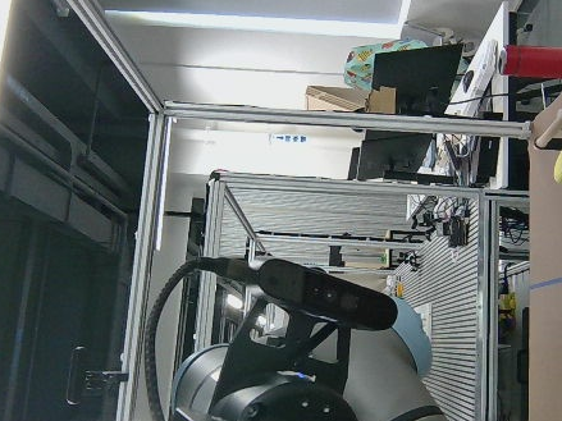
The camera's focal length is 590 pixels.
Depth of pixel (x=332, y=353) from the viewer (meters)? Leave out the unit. 0.365
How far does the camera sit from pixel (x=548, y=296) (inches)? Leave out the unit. 48.3
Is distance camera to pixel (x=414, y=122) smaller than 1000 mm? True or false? false
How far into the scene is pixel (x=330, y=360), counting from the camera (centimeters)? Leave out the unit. 36.5
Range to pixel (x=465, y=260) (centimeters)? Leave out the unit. 212.0
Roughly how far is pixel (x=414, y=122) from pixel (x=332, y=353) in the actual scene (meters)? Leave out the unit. 1.147
